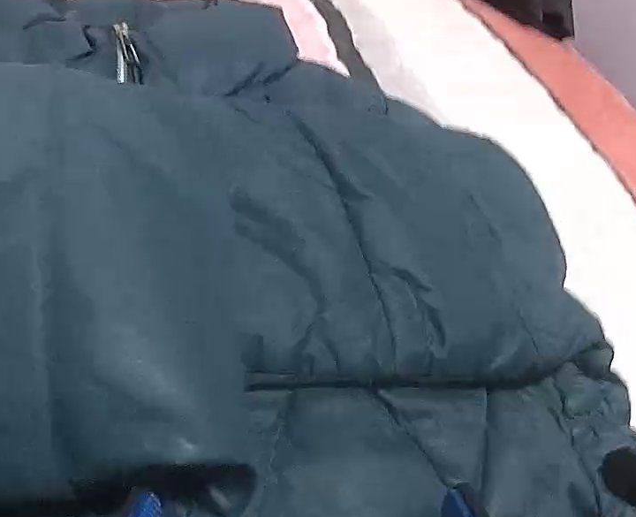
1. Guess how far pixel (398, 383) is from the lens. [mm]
217 millimetres
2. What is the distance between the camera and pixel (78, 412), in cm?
12.7 centimetres
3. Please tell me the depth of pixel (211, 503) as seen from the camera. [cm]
14.9 centimetres
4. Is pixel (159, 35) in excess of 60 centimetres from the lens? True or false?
False
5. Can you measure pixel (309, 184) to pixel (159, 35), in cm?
15.4 centimetres
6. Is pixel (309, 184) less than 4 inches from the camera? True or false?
False
